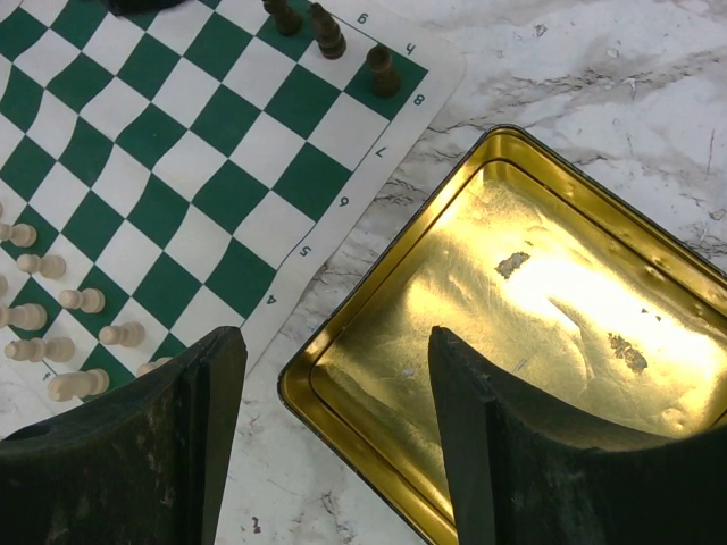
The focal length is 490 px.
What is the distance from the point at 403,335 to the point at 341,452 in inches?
2.99

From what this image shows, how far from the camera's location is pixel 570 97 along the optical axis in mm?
273

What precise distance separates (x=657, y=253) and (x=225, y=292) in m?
0.233

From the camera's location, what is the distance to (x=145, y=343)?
30.9 centimetres

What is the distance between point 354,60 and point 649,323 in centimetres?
22.1

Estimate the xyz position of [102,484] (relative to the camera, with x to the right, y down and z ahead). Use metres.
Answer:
(-0.035, 0.029, 0.065)

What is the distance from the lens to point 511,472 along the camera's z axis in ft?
0.234

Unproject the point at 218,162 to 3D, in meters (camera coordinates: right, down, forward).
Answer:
(-0.092, -0.070, 0.312)

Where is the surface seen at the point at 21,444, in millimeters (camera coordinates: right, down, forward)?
(-45, 23, 63)

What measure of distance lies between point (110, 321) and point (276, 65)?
197 mm

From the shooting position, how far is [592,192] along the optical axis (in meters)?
0.222

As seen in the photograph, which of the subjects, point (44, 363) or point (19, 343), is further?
point (44, 363)

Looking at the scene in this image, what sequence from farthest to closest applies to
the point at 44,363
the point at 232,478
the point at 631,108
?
the point at 44,363 → the point at 232,478 → the point at 631,108

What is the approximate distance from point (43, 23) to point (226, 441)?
1.238 feet

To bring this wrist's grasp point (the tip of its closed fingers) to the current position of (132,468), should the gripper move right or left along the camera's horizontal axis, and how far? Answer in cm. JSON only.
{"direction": "left", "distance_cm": 2.7}

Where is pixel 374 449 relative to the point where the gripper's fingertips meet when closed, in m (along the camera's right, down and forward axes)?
(0.015, 0.077, 0.120)

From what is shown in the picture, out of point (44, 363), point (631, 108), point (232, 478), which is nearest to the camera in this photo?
point (631, 108)

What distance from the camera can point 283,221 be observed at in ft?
0.978

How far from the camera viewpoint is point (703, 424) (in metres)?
0.240

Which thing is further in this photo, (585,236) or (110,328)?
(110,328)

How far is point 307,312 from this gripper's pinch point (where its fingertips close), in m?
0.143

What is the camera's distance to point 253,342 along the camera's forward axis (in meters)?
0.294

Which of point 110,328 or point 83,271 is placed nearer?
point 110,328

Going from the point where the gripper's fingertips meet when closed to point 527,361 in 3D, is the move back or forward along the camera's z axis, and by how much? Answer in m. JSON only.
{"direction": "forward", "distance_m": 0.111}

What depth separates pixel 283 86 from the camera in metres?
0.309

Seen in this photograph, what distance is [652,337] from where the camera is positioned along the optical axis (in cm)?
24.8

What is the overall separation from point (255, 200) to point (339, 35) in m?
0.109
